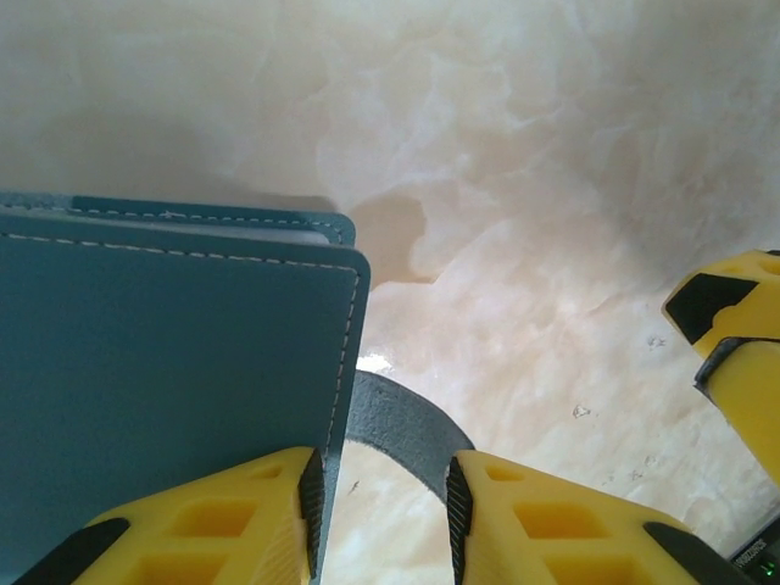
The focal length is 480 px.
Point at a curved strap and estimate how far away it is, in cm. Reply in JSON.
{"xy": [391, 419], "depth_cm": 12.6}
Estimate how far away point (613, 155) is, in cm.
16.6
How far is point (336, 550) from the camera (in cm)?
14.9
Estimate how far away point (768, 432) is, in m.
0.097
